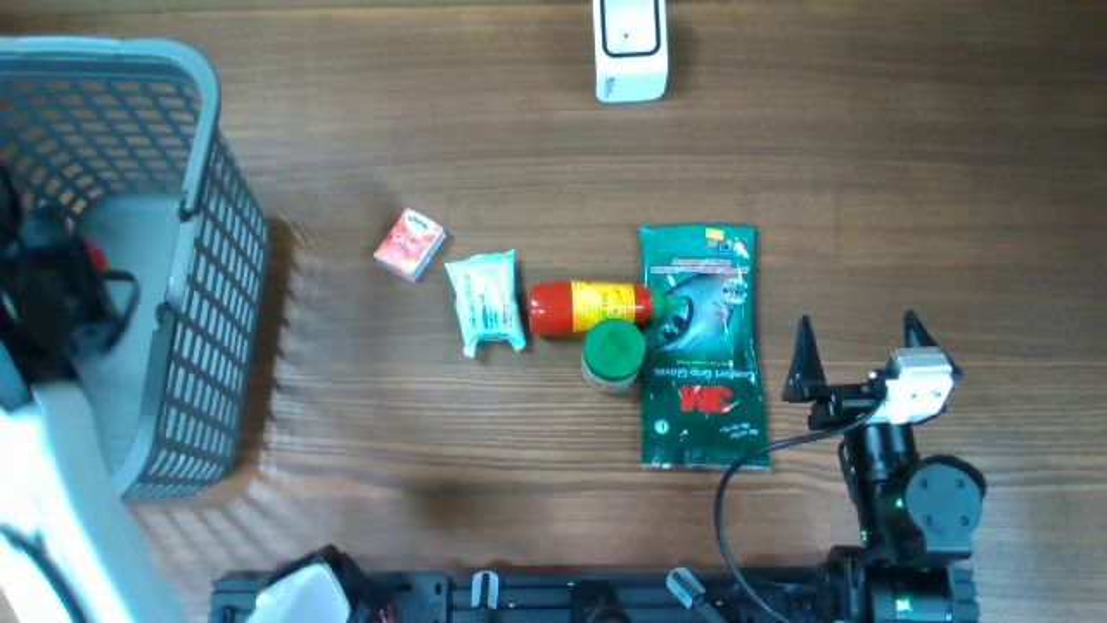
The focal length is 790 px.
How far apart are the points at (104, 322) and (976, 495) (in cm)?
64.0
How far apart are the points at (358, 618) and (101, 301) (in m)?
0.37
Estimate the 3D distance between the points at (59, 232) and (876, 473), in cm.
64.7
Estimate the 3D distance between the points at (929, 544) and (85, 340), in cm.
61.6
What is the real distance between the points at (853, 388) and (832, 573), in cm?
16.8
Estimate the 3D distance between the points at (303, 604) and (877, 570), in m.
0.46
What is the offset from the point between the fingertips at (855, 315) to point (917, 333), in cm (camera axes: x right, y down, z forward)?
4.9, 1.6, -2.1
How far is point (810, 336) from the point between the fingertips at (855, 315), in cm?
5.9
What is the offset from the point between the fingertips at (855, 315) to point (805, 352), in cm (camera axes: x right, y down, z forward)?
-5.8, 3.2, -3.6
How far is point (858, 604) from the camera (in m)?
0.63
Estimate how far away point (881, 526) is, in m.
0.65
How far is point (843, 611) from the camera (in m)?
0.65
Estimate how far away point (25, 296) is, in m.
0.39
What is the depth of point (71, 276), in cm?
49.9
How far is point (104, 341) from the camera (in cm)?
55.2
